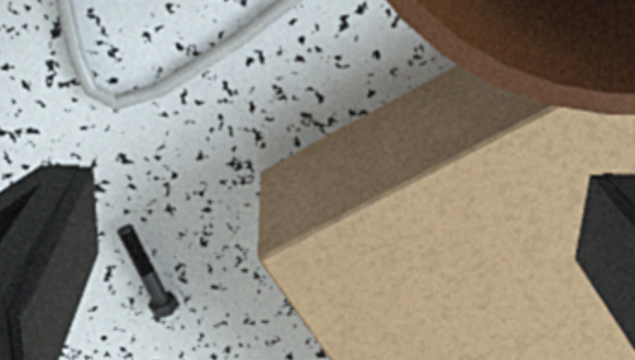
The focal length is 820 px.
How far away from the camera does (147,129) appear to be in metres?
0.22

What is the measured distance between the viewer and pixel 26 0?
0.656 feet

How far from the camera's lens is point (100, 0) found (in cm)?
20.1

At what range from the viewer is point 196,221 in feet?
0.76

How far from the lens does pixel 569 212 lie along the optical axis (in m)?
0.18

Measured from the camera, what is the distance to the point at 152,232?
0.23 m

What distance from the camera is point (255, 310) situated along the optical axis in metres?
0.25

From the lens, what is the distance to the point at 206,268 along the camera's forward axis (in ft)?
0.78

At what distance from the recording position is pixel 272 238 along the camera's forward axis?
0.19 metres
